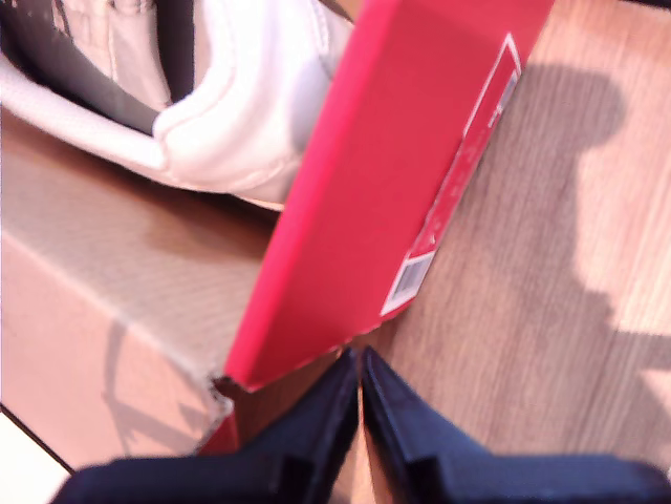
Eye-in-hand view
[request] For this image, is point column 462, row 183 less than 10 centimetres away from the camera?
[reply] no
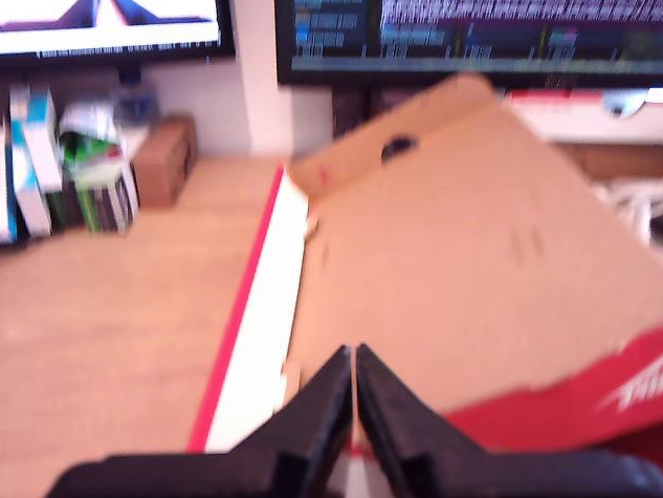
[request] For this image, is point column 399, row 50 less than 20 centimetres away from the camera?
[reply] no
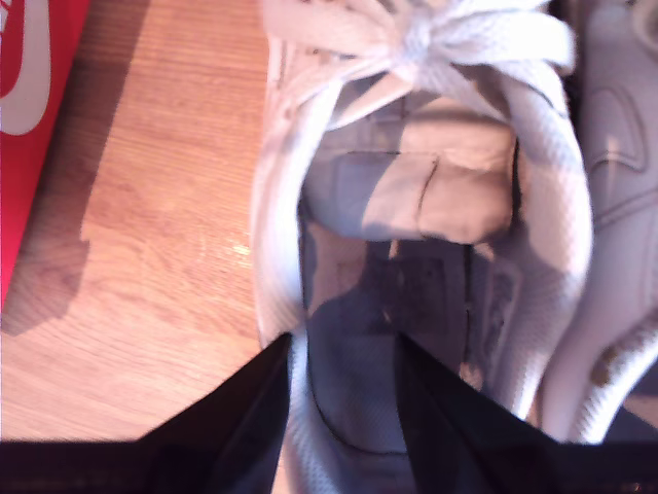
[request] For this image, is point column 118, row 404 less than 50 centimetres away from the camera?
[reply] yes
